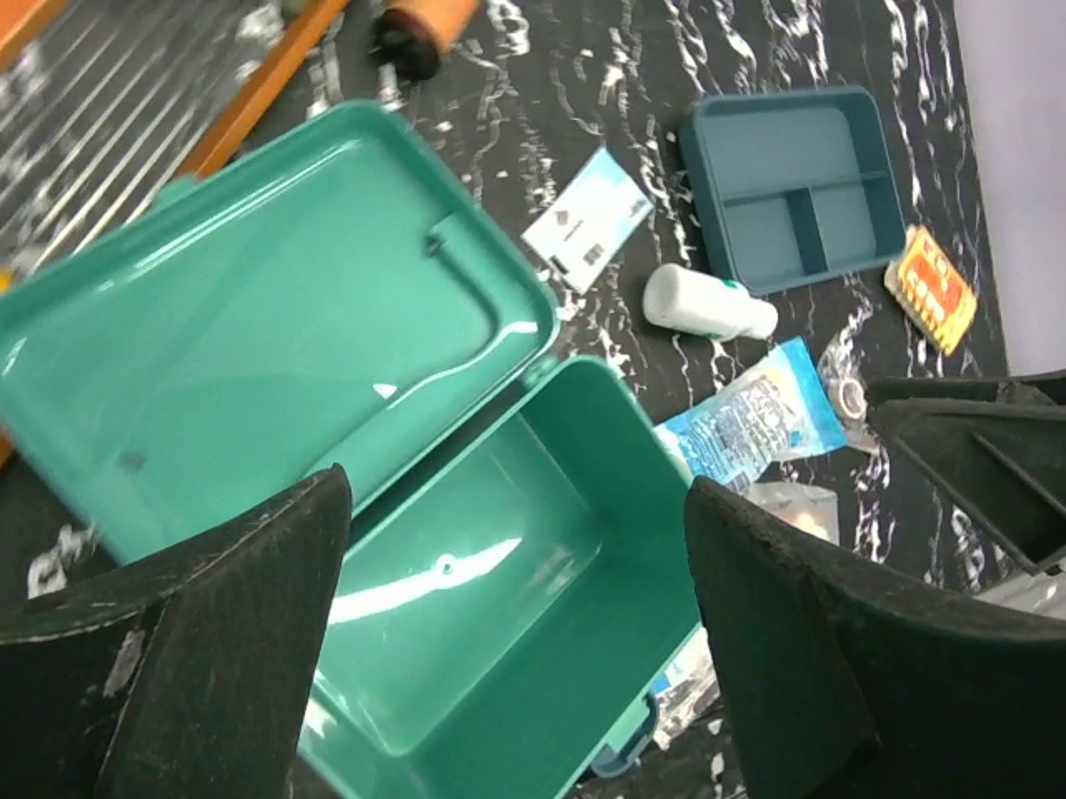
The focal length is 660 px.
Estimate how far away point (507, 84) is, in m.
0.450
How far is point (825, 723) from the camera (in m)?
0.079
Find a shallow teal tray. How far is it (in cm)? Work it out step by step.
Pixel: (320, 308)
Edges: (152, 215), (615, 750)
Size in the image = sqrt((615 - 152)**2 + (750 - 215)**2) = 708 px
Real size ~ 32.5 cm
Distance from the camera = focal length * real size / size in the image = 660 * 32.5 / 708 = 30.3 cm
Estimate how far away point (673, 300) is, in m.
0.452
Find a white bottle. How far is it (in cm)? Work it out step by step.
Pixel: (687, 300)
Edges: (703, 335), (717, 278)
Size in the image = sqrt((717 - 703)**2 + (335 - 278)**2) = 59 px
Real size ~ 4.1 cm
Distance from the camera = focal length * real size / size in the image = 660 * 4.1 / 59 = 45.9 cm
